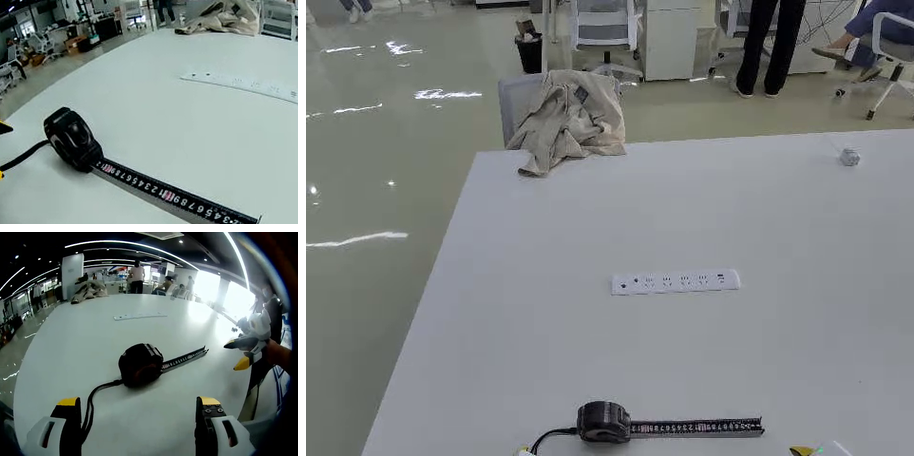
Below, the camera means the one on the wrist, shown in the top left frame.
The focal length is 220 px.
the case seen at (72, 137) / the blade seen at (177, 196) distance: 16 cm
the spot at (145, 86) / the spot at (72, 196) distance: 30 cm
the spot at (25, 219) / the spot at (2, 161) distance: 21 cm
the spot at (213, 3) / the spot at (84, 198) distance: 119 cm
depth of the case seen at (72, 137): 27 cm
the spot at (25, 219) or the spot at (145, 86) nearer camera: The spot at (25, 219)
